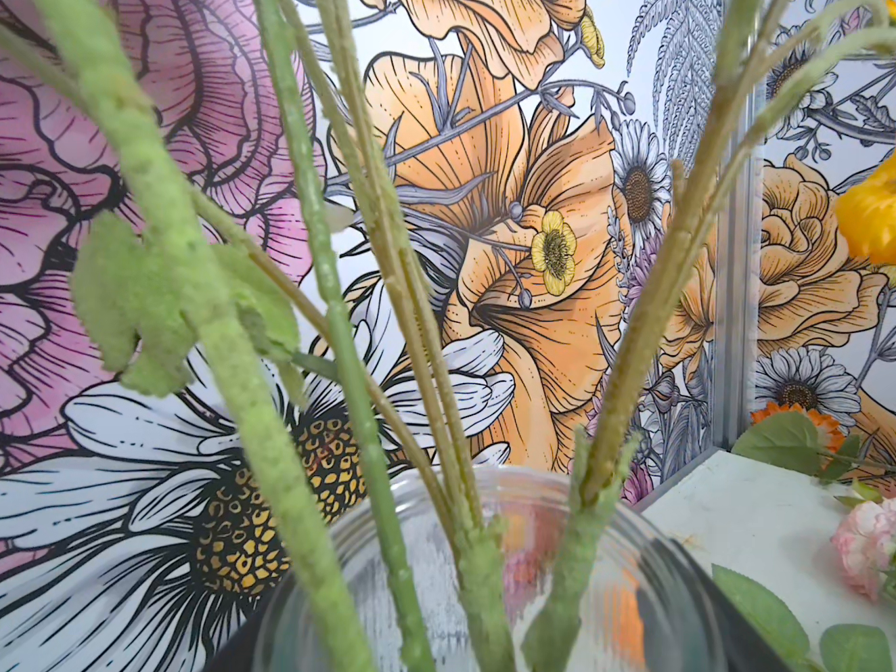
Compared with panning left, does panning the camera right carry more or less chance of the pink bloom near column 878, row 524 blocking the middle of the view? more
Using clock directions with 12 straight ahead, is the pink bloom nearer 9 o'clock or 3 o'clock for someone in front of the camera facing it? 9 o'clock
